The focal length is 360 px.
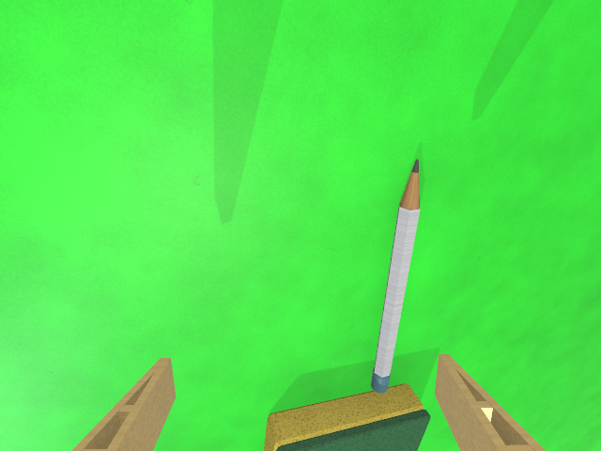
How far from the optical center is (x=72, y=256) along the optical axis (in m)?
0.136

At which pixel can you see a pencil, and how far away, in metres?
(397, 280), 0.183 metres

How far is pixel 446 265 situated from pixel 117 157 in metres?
0.172

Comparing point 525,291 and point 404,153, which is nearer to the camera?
point 404,153

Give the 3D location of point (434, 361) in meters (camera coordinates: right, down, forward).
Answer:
(0.090, 0.092, 0.245)

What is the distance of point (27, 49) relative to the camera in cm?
10.4

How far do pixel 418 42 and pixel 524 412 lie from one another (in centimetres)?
34.7

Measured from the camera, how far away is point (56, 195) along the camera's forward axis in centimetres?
12.4

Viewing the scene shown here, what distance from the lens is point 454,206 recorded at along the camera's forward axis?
18.6 centimetres

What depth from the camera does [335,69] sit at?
0.135 m

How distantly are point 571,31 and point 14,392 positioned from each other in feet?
0.940

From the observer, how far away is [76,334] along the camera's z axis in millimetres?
151

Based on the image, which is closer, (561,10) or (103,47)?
(103,47)

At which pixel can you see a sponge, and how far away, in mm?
(351, 424), 213 mm

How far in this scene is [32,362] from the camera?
0.150m

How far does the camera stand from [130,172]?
0.421ft

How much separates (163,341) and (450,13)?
0.597ft

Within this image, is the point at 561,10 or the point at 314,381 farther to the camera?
the point at 314,381

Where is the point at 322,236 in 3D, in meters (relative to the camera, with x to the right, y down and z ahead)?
(0.010, 0.005, 0.168)
